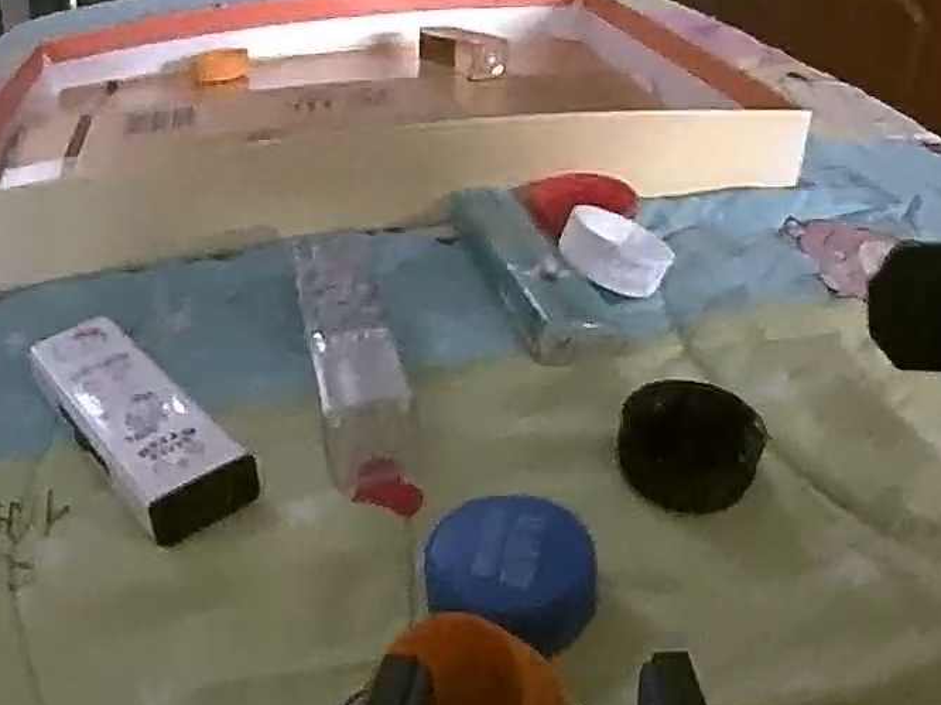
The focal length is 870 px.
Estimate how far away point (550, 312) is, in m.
0.208
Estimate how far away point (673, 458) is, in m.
0.167
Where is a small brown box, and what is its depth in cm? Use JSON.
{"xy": [462, 51], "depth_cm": 36.1}
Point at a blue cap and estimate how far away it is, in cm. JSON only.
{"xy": [512, 574], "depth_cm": 14.1}
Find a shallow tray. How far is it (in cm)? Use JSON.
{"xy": [356, 197], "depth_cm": 24.9}
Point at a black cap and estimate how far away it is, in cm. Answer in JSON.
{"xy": [691, 447], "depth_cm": 16.8}
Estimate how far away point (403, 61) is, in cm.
39.4
